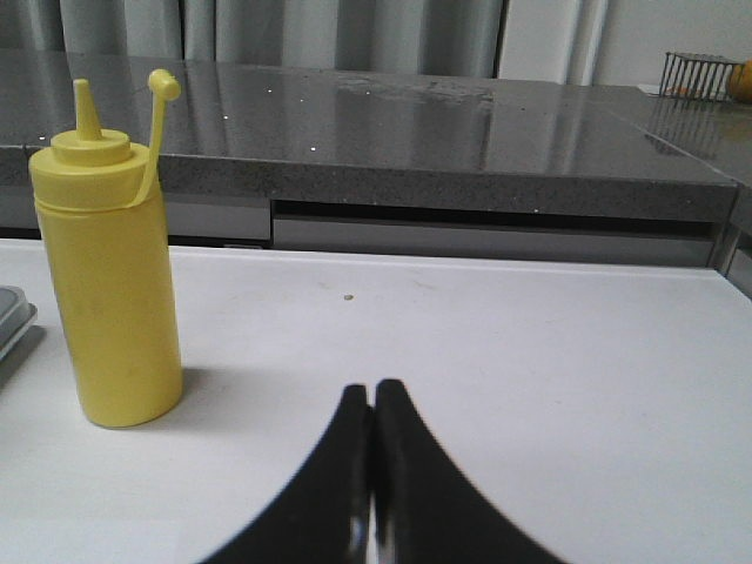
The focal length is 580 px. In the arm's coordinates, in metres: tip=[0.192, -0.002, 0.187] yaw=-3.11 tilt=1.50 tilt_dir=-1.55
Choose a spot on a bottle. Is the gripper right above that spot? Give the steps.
Bottle: pixel (98, 193)
Going straight down, the gripper lands: below the picture
Gap right in the picture: about -0.141 m
Gap up in the picture: about 0.188 m
Picture right, in the arm's axes = (cos(yaw), sin(yaw)) = (cos(-3.11), sin(-3.11)) = (-1.000, -0.032)
Picture up, in the arm's axes = (-sin(yaw), cos(yaw)) = (0.032, -1.000)
Move = gap right * picture right + gap up * picture up = -0.141 * (-1.000, -0.032) + 0.188 * (0.032, -1.000) = (0.147, -0.183) m
Goal = tip + move = (0.192, -0.002) + (0.147, -0.183) = (0.339, -0.185) m
Length of the move = sqrt(0.147^2 + (-0.183)^2) = 0.235 m
Lined up (within 0.02 m)? 0.235 >= 0.02, so no
